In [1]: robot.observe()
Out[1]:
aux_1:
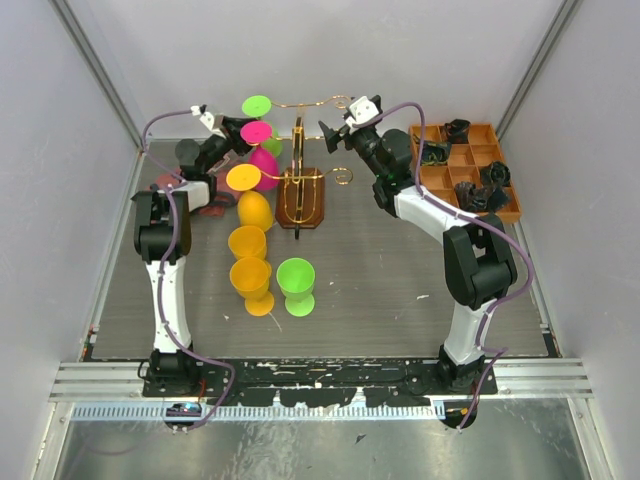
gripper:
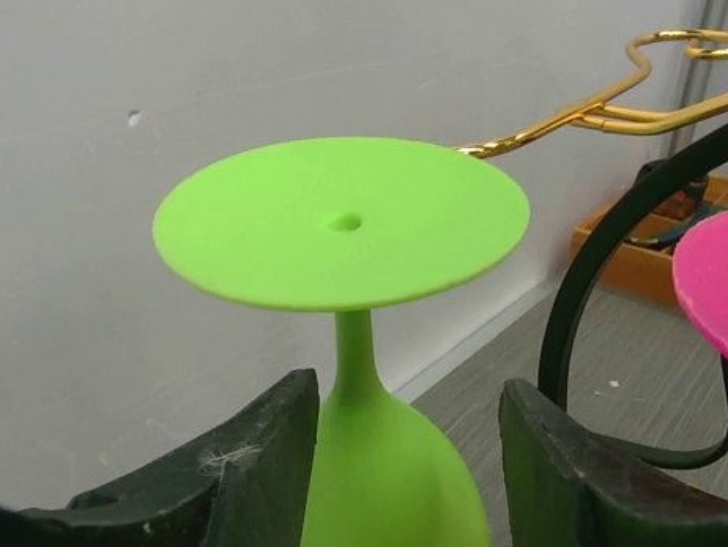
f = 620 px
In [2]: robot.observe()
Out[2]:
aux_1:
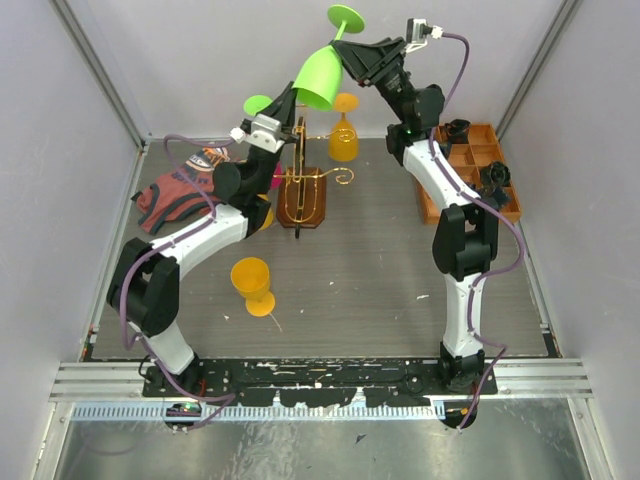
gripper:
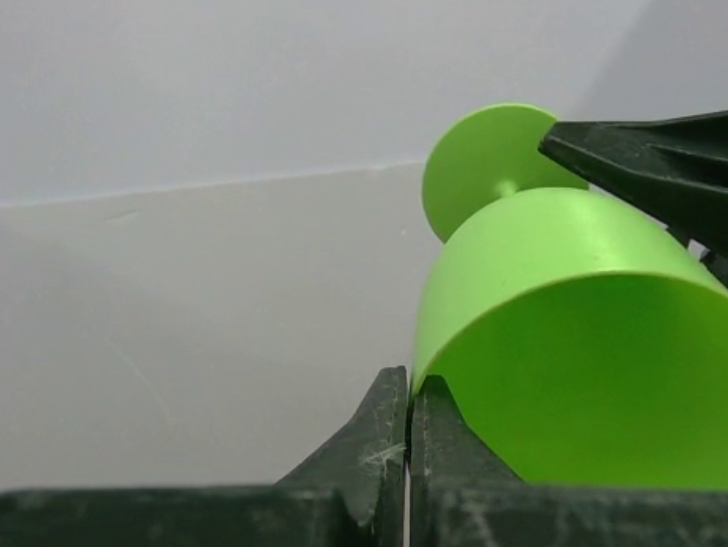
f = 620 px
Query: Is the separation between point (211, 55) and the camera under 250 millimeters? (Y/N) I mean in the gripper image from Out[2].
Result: N.
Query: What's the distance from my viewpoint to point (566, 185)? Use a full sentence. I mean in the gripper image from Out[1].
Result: Point (566, 185) is at a depth of 597 millimeters.
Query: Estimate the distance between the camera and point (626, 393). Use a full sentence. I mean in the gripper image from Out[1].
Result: From the lens, point (626, 393) is about 449 millimeters away.
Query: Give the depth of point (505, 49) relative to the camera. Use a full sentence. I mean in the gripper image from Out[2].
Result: Point (505, 49) appears at a camera distance of 550 millimeters.
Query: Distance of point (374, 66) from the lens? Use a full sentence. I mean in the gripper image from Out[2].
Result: Point (374, 66) lies at roughly 518 millimeters from the camera.
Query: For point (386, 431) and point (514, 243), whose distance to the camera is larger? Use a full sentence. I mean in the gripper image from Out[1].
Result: Of the two, point (386, 431) and point (514, 243), the farther is point (386, 431).
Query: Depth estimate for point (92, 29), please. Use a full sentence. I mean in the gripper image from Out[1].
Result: The distance from the camera to point (92, 29) is 244 millimeters.
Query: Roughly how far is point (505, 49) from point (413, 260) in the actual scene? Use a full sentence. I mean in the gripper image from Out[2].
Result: Point (413, 260) lies at a distance from point (505, 49) of about 208 millimeters.
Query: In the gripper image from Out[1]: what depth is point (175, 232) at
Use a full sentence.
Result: The camera depth at point (175, 232) is 120 millimeters.
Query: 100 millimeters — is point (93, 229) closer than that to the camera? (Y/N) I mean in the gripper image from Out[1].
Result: N.
